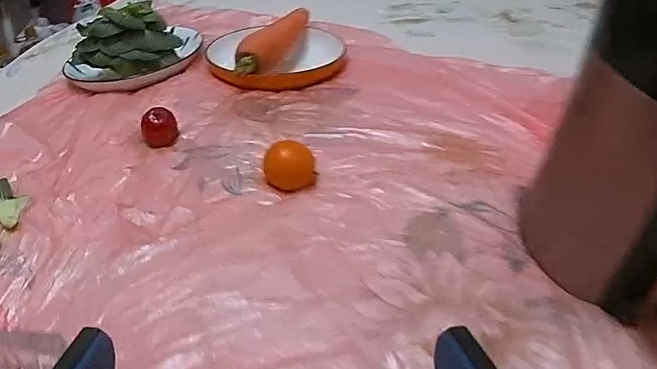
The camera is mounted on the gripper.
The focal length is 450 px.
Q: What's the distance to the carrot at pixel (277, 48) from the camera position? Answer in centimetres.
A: About 48.8 centimetres
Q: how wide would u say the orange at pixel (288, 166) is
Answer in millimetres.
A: About 42 millimetres
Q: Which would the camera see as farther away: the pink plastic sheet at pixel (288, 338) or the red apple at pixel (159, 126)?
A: The red apple
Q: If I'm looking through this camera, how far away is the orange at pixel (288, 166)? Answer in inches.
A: About 13.4 inches
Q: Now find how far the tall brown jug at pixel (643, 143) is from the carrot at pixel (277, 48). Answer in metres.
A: About 0.391 metres
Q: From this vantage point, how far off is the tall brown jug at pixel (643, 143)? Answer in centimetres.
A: About 19.2 centimetres
